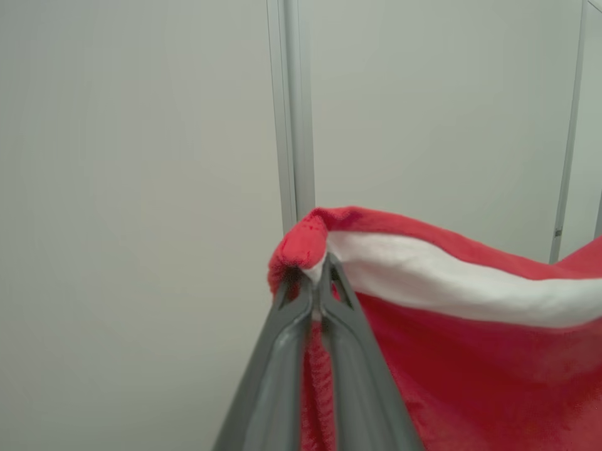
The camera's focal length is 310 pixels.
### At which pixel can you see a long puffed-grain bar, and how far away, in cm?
not in this picture

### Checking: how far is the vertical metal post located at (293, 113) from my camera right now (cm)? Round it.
48

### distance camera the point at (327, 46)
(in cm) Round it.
49

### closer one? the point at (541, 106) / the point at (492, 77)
point at (492, 77)

